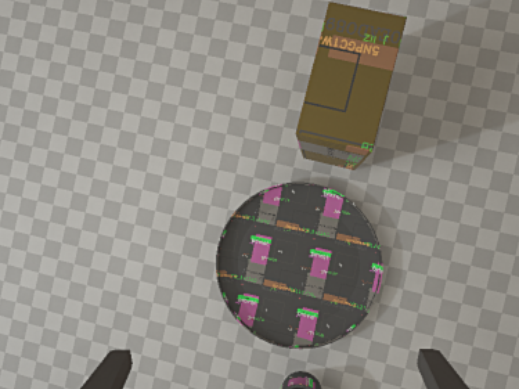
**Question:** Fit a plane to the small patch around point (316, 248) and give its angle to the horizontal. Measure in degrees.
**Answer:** 0

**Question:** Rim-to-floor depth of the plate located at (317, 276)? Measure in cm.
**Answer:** 1.4

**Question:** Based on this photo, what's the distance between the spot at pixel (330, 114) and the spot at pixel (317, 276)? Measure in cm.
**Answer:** 22.3

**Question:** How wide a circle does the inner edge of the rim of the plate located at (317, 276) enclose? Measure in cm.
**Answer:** 19.2

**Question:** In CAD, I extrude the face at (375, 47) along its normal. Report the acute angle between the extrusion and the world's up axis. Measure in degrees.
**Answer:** 0

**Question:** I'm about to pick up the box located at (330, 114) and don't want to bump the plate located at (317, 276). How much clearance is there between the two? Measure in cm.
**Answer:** 2.8

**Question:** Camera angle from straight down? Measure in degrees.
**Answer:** 9

